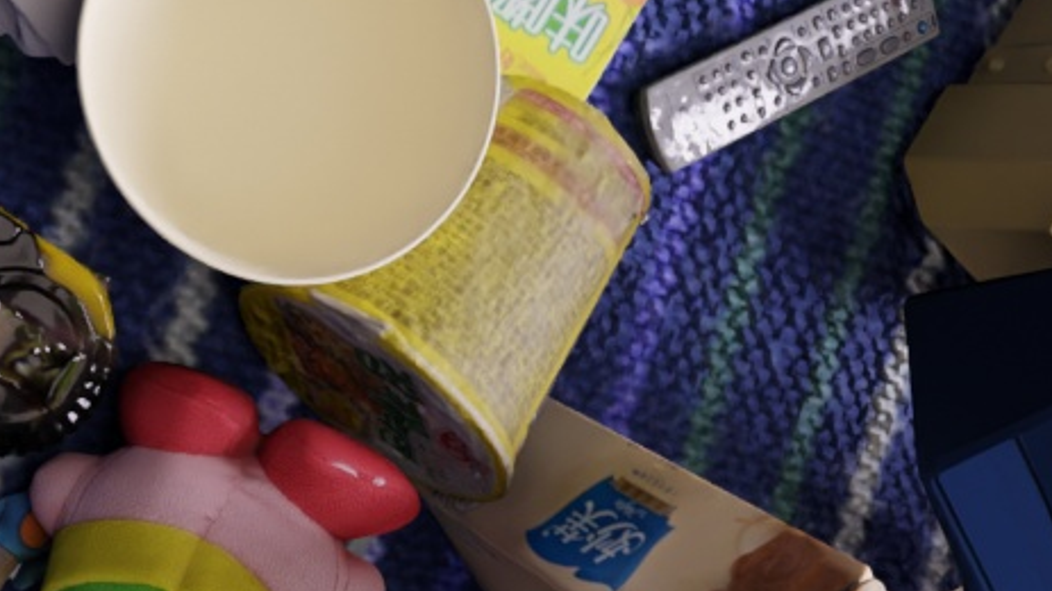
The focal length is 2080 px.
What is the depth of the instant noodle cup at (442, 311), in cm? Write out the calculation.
Edge pixels: (321, 421), (646, 168)
Real size ≈ 12.6 cm
Apparent size = √((646 − 321)² + (421 − 168)²) = 412 px
Distance = focal length × real size ÷ apparent size = 2080 × 12.6 ÷ 412 = 63.6 cm
